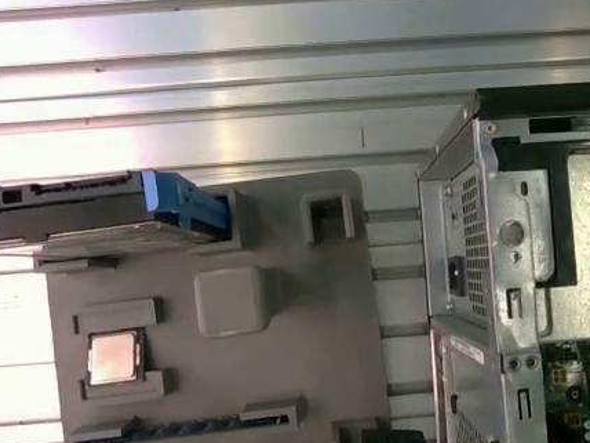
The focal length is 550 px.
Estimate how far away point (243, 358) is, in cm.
36.6
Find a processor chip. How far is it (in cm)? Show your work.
Pixel: (113, 358)
Edges: (89, 360), (141, 355)
Size in the image = √((141 - 89)² + (360 - 355)²) = 52 px
Physical size ≈ 3.4 cm
Distance from the camera = focal length · physical size / size in the image = 550 · 3.4 / 52 = 36.0 cm
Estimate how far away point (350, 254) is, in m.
0.372
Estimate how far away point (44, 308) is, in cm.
37.2
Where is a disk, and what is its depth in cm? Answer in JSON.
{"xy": [66, 213], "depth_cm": 22.0}
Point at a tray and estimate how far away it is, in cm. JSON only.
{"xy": [228, 360], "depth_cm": 36.6}
